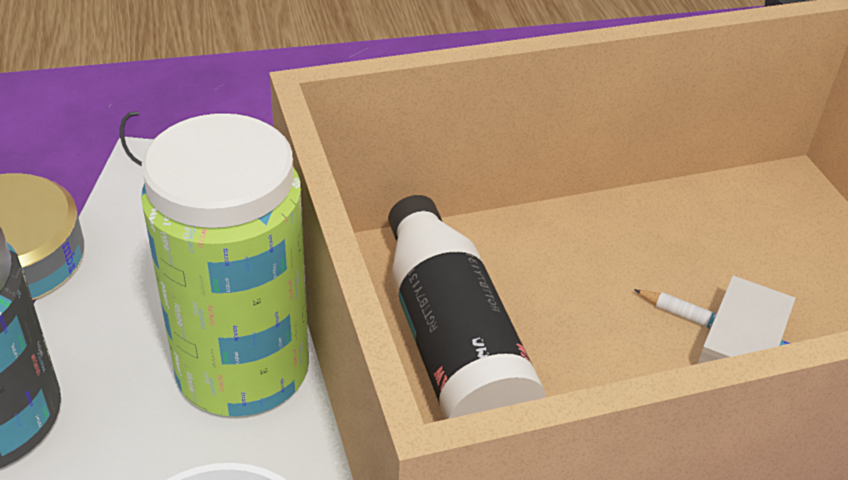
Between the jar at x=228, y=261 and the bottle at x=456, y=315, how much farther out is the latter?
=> 2.8 in
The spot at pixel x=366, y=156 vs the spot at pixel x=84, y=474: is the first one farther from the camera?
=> yes
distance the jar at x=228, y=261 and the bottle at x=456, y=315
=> 5.1 in
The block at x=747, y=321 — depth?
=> 22.6 in
